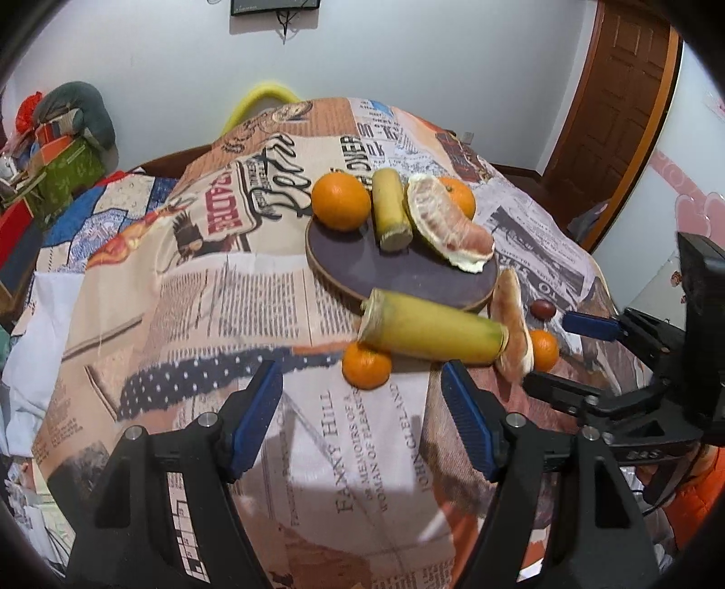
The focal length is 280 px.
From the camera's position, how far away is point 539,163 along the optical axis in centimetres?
185.6

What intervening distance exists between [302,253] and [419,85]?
1.527 metres

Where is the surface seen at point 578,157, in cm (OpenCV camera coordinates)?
(161.5, -101.1, 144.7)

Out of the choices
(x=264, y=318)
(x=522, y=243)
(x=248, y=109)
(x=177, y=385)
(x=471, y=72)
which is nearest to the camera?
(x=177, y=385)

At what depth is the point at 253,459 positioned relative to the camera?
0.074 meters

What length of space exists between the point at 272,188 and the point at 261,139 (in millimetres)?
240

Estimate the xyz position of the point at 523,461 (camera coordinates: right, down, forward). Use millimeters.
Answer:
(43, 45, 55)

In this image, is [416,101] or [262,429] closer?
[262,429]

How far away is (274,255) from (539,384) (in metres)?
0.235

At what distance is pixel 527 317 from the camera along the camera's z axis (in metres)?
0.236

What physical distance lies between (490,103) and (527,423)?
78.49 inches

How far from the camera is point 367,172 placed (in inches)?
16.17

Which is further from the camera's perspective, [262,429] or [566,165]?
[566,165]

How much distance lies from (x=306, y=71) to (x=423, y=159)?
1086 mm

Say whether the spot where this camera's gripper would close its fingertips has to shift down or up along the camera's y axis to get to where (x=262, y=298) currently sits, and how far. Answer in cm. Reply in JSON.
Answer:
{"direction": "up", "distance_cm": 2.9}

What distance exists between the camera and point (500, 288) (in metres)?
0.216

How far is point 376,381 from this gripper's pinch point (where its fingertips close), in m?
0.050

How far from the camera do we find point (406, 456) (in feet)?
0.482

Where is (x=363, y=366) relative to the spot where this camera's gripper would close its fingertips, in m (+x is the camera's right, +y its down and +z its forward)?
(0.000, 0.012, 0.041)

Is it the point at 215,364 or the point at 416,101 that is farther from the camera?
the point at 416,101

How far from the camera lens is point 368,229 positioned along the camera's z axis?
0.953 feet

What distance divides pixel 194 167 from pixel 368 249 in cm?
48.9

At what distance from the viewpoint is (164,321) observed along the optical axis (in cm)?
19.2

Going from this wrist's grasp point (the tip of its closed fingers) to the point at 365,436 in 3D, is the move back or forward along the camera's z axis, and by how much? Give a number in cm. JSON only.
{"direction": "forward", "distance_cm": 2.5}

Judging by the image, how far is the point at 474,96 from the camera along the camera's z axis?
132.9cm

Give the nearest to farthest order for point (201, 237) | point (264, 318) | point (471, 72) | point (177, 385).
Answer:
point (177, 385) < point (264, 318) < point (201, 237) < point (471, 72)

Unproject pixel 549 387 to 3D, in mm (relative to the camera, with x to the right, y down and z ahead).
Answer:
(105, 54, 126)
